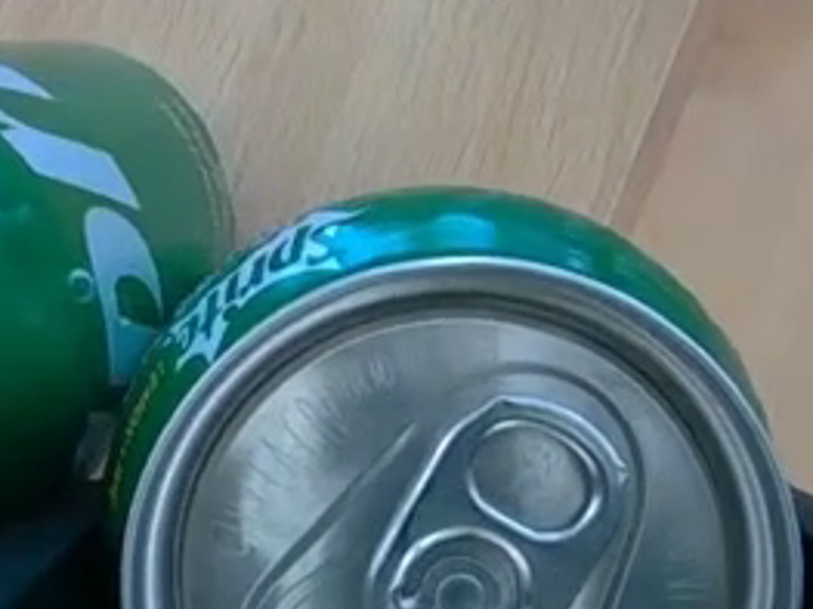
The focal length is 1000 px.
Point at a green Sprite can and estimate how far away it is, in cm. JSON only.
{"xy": [452, 496], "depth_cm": 8.5}
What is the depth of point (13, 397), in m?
0.095
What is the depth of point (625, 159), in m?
0.209
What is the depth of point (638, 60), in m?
0.208
